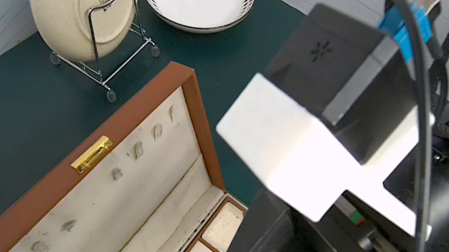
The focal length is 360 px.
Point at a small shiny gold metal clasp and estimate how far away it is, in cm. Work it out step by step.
Position in the image: (87, 160)
Edge pixels: (76, 170), (110, 140)
Apparent size = √((110 - 76)² + (170 - 140)²) = 45 px
Actual size ≈ 3.2 cm
Distance = focal length · actual size / apparent size = 360 · 3.2 / 45 = 25.6 cm
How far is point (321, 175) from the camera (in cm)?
8.8
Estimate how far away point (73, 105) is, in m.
0.552
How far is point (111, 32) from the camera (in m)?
0.520
